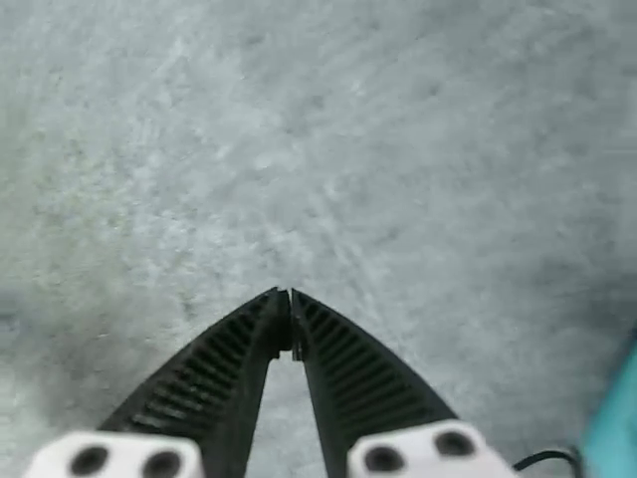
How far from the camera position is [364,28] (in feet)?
0.740

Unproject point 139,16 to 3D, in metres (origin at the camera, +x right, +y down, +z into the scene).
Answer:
(-0.094, -0.117, 0.246)

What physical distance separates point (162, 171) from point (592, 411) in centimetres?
26.8

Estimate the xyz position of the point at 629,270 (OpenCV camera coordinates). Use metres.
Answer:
(0.155, 0.018, 0.221)

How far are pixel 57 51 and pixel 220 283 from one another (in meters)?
0.162

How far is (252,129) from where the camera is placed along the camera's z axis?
246 millimetres

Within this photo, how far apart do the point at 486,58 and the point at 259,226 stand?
0.144m

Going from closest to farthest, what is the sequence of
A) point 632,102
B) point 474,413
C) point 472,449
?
point 472,449, point 632,102, point 474,413

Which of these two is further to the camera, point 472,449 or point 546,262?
point 546,262

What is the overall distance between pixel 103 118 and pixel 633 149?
27.7cm

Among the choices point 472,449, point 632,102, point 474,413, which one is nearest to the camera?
point 472,449

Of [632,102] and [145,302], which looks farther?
[145,302]

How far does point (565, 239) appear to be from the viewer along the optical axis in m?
0.225

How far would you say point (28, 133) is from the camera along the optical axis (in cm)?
27.3

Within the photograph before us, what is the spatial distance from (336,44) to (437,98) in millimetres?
57

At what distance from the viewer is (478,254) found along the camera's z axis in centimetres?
23.5

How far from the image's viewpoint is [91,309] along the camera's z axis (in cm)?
28.8

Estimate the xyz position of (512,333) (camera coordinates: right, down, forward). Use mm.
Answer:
(105, 53, 239)

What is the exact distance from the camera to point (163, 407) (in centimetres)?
8.7

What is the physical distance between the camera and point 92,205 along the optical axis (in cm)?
27.4

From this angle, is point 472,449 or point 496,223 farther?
point 496,223

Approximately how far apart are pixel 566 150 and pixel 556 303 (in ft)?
0.251

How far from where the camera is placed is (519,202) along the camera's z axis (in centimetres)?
22.6
